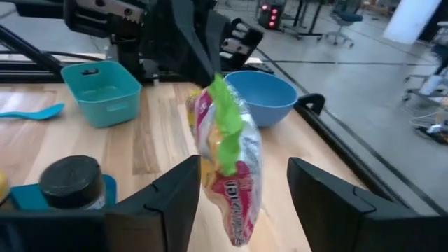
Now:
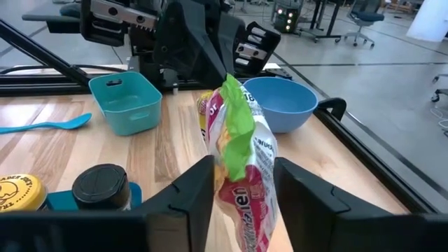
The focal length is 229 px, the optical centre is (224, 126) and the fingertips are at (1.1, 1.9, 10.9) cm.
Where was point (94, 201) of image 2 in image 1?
[63, 194]
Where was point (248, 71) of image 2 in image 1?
[231, 65]
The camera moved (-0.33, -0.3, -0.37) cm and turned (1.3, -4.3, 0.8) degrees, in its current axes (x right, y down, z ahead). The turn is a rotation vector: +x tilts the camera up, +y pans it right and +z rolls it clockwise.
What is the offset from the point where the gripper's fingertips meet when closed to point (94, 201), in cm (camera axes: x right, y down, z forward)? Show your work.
In image 1: (63, 194)
Lens distortion: small
Without the rotation = (63, 194) rotated by (-1.3, 4.3, -0.8) degrees = (87, 198)
Shift in x = 87 - 94 = -7 px, too small to triangulate
Depth ≈ 18.5 cm
Right of the camera = (x - centre x) * depth / focal length = (94 - 224) * 18.5 / 229 = -10.5 cm
Down from the camera = (y - centre y) * depth / focal length = (201 - 126) * 18.5 / 229 = 6.1 cm
Offset = (right, down, depth) - fingertips = (-10.5, 6.1, 18.5) - (1.1, 1.9, 10.9) = (-11.6, 4.2, 7.6) cm
If I closed now, would that point be between the fingertips? no
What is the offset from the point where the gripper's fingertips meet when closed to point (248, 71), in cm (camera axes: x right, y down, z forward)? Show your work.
In image 1: (231, 65)
Lens distortion: small
Without the rotation = (231, 65) rotated by (-1.3, 4.3, -0.8) degrees = (247, 70)
Shift in x = 247 - 248 = -1 px, too small to triangulate
Depth ≈ 26.6 cm
Right of the camera = (x - centre x) * depth / focal length = (248 - 224) * 26.6 / 229 = 2.8 cm
Down from the camera = (y - centre y) * depth / focal length = (71 - 126) * 26.6 / 229 = -6.4 cm
Offset = (right, down, depth) - fingertips = (2.8, -6.4, 26.6) - (1.1, 1.9, 10.9) = (1.7, -8.3, 15.7) cm
If I closed now, would that point be between the fingertips? no
